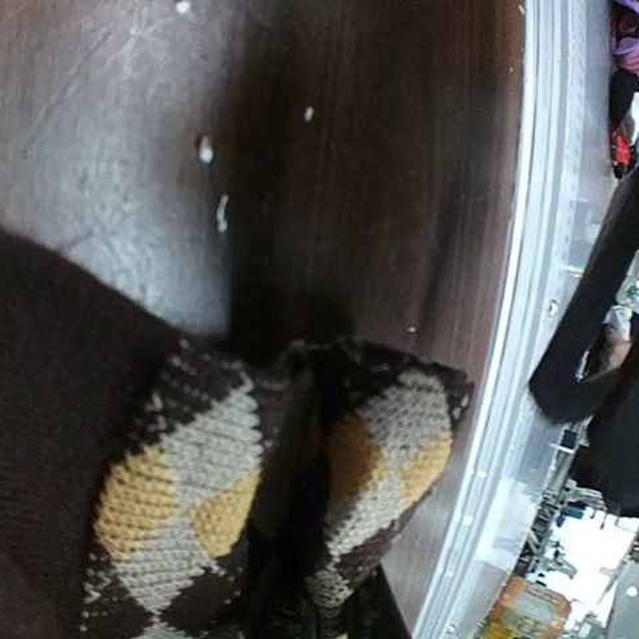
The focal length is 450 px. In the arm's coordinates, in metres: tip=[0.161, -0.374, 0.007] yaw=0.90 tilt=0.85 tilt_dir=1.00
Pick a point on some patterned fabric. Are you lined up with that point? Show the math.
Patterned fabric: at (280, 525)
Where the gripper would land if lowered vertically: (303, 547)
Offset right in the image ≈ -0.012 m
Offset up in the image ≈ 0.021 m
Image right, in the arm's axes = (cos(yaw), sin(yaw)) = (cos(0.90), sin(0.90)) = (0.622, 0.783)
Image up, in the arm's axes = (-sin(yaw), cos(yaw)) = (-0.783, 0.622)
Move = offset right × image right + offset up × image up = -0.012 × (0.622, 0.783) + 0.021 × (-0.783, 0.622) = (-0.024, 0.004) m
Goal = tip + move = (0.161, -0.374) + (-0.024, 0.004) = (0.137, -0.370) m
Length of the move = √((-0.024)² + 0.004²) = 0.024 m
Lined up (within 0.02 m)? 0.024 ≥ 0.02, so no
